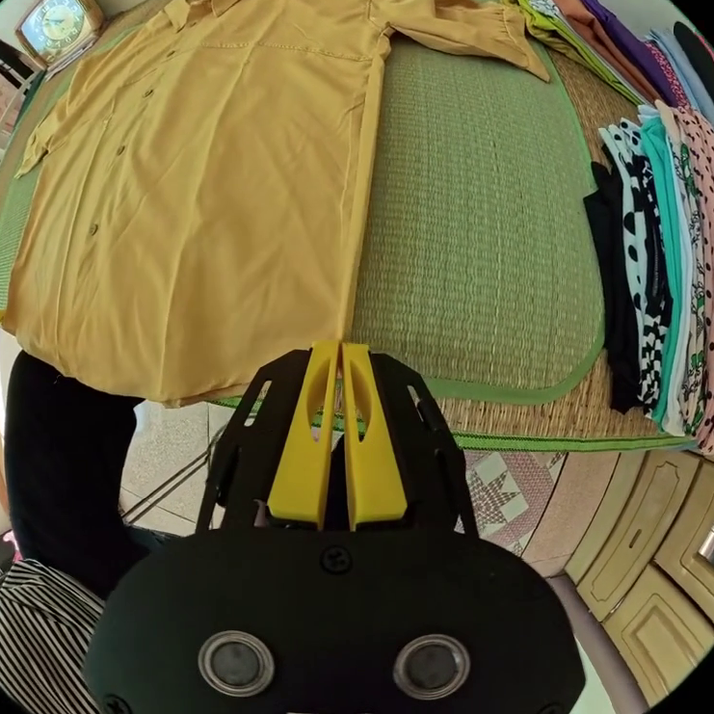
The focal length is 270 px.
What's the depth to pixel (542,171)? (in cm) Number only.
20.6

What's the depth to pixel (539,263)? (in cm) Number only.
21.2

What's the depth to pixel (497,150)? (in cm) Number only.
20.5

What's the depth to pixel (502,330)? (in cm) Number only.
21.3

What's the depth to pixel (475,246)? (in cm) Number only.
21.2

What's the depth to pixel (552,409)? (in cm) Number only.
22.0

